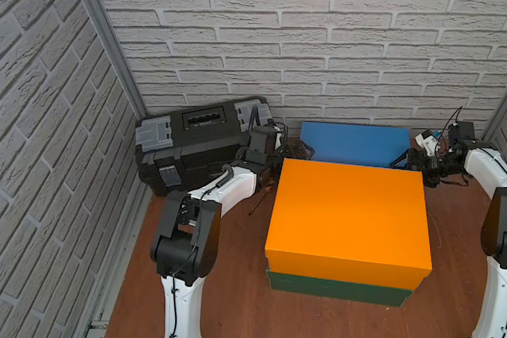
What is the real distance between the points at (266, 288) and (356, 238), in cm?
30.7
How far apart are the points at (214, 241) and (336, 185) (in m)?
0.341
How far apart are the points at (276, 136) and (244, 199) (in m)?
0.189
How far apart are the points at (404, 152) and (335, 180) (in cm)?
24.2
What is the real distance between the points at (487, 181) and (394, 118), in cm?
56.2
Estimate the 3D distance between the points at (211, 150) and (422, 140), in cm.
58.6
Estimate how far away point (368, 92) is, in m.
1.138
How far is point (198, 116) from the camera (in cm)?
104.1
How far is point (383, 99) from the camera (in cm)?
115.0
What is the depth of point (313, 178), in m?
0.822
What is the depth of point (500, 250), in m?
0.602
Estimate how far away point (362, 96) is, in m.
1.143
